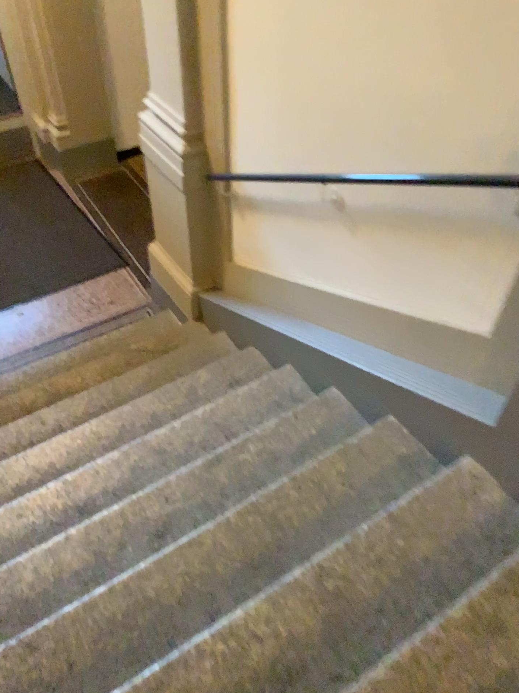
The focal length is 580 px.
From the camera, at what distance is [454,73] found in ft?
5.17

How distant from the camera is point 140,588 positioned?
1807 millimetres

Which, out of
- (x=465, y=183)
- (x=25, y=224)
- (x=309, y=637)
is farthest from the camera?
(x=25, y=224)

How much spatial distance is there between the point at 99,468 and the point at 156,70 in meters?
1.99

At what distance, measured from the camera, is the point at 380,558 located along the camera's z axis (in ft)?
5.53

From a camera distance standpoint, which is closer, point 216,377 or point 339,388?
point 339,388

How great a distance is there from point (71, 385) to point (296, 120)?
6.33ft

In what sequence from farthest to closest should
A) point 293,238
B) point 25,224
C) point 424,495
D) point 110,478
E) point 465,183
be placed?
point 25,224, point 293,238, point 110,478, point 424,495, point 465,183

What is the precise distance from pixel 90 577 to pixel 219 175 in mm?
2020

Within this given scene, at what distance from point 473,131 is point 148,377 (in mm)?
2132

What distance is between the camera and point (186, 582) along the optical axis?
1.78 m

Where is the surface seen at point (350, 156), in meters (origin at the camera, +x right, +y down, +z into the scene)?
(0.33, -0.69, 2.08)

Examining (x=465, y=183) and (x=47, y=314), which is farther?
(x=47, y=314)

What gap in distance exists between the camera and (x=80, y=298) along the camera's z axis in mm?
4238

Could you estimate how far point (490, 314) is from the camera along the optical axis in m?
1.79

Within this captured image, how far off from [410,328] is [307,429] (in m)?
0.60

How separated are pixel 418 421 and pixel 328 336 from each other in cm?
63

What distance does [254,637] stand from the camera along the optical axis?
1.55 m

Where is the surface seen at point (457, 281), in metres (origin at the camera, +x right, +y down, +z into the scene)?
(0.65, -0.21, 1.88)

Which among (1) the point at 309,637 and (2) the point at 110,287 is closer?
(1) the point at 309,637

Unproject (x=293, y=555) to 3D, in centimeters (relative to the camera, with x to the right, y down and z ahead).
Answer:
(10, 63, 175)

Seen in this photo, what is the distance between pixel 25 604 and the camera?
73.2 inches

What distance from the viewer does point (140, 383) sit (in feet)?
10.3
